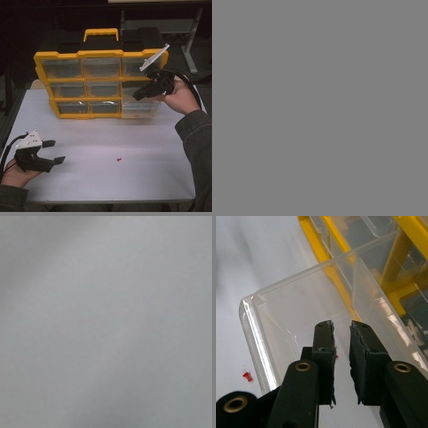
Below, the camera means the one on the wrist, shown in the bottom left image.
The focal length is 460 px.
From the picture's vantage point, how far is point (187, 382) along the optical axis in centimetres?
19.8

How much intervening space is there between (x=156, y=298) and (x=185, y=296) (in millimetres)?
14

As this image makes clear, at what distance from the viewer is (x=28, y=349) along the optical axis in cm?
19.6

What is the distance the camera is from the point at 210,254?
9.40 inches

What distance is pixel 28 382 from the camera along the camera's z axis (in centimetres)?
18.7

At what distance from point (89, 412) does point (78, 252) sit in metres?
0.084

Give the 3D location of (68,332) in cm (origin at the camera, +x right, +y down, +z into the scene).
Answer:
(-1.7, 0.5, 20.3)

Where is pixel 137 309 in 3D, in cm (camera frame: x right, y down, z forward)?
(1.4, -0.6, 21.5)

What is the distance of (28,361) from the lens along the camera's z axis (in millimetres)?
192

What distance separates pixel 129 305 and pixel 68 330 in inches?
1.26

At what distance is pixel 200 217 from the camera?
25.3cm

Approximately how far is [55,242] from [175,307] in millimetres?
68

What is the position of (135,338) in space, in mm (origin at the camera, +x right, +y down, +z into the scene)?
(12, 7, 206)

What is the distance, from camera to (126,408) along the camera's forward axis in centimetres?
18.7

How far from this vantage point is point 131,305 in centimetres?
21.6

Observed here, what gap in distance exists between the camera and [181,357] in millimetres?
204
